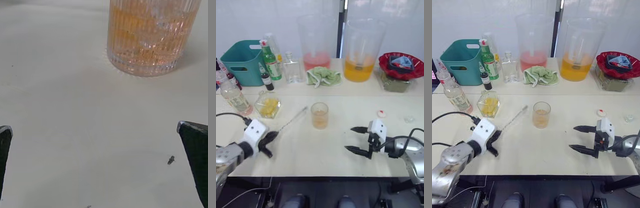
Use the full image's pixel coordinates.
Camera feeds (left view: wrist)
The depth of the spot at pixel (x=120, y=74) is 21.7 centimeters.
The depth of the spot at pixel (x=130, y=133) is 17.0 centimeters.
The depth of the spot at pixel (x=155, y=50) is 19.9 centimeters.
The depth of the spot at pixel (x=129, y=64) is 21.4 centimeters.
